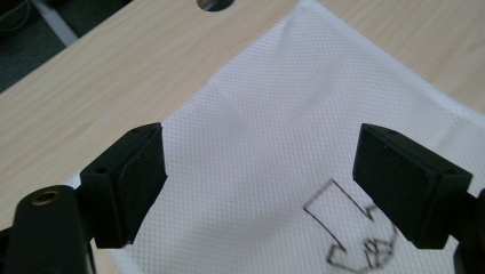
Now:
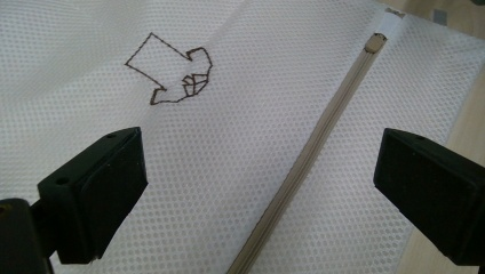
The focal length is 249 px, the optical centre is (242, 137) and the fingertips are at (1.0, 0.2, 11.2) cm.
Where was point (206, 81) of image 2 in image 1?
[390, 253]
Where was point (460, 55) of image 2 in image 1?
out of view
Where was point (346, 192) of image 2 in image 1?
out of view
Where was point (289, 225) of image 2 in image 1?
out of view
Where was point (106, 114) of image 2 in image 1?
[280, 259]
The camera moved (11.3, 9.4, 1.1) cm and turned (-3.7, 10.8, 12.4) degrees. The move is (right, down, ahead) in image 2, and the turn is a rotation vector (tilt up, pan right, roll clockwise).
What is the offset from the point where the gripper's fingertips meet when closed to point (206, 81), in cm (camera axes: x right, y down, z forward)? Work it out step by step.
In image 1: (390, 253)
Lens distortion: small
With the camera's turn undone = (390, 253) rotated by (3.7, -10.8, -12.4) degrees = (347, 199)
Parallax in x = 347 - 206 = 141 px
Pixels from centre = 347 - 242 = 105 px
Depth = (focal length * move right - pixels from centre * move ahead) / parallax = (249 * 11.3 - 105 * 1.1) / 141 = (2813.7 - 115.5) / 141 = 2698.2 / 141 = 19.1 cm
Right of the camera = (x - centre x) * depth / focal length = (206 - 242) * 19.1 / 249 = -2.8 cm
Down from the camera = (y - centre y) * depth / focal length = (81 - 137) * 19.1 / 249 = -4.3 cm
From the fingertips = (right, down, depth) - fingertips = (-2.8, -4.3, 19.1) - (1.0, 0.2, 11.2) = (-3.8, -4.5, 7.9) cm
If I closed now, would that point be between the fingertips? no
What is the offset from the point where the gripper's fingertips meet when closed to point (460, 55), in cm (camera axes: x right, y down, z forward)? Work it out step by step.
In image 1: out of view, so can't triangulate
Depth by eye: about 20.4 cm
Right of the camera: about 18.0 cm
Down from the camera: about -6.8 cm
From the fingertips = (right, down, depth) - fingertips = (18.0, -6.8, 20.4) - (1.0, 0.2, 11.2) = (17.0, -7.0, 9.2) cm
If I closed now, would that point be between the fingertips? no
